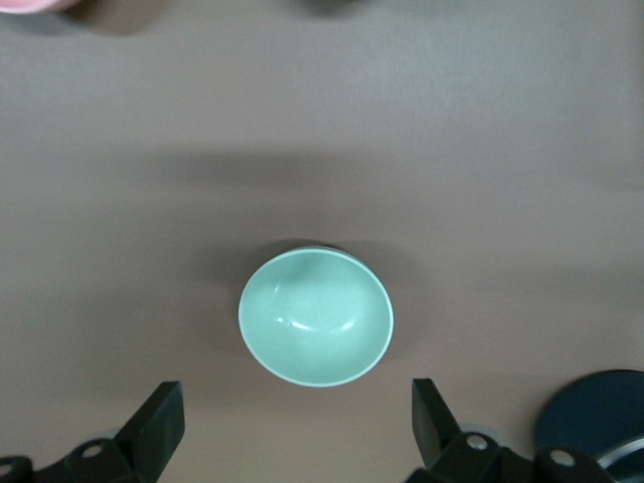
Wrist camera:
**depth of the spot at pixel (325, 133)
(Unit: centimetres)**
34 centimetres

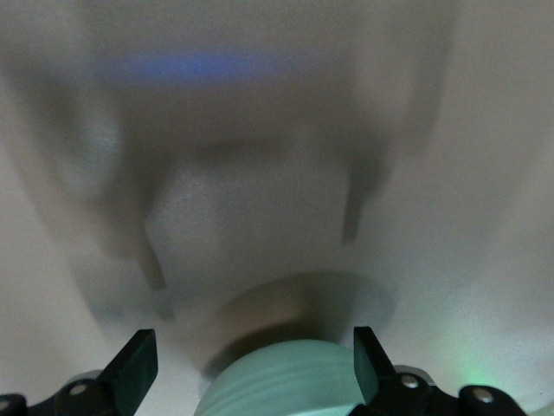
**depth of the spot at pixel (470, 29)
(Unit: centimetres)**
12 centimetres

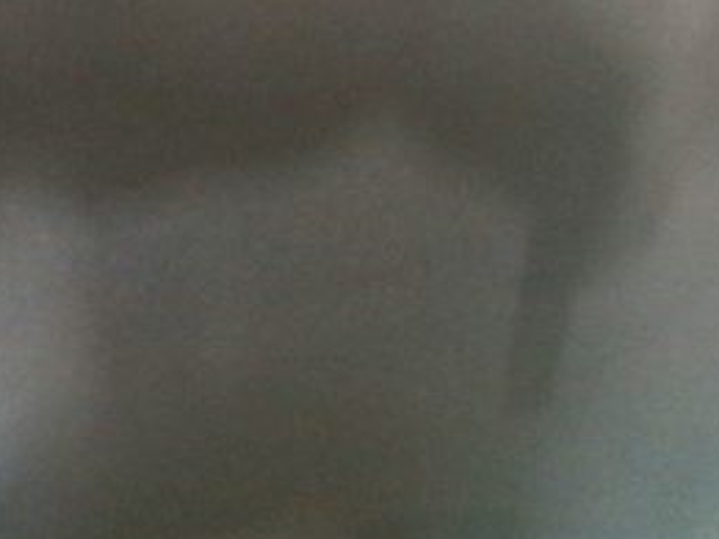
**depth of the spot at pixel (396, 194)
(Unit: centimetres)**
14 centimetres

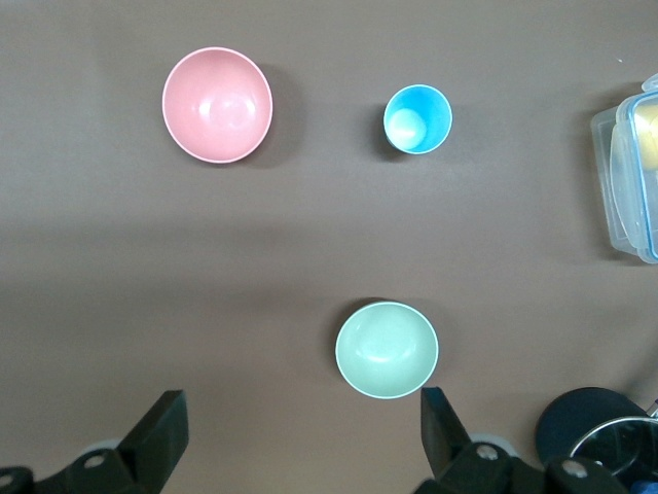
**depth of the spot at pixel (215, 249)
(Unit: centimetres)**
56 centimetres

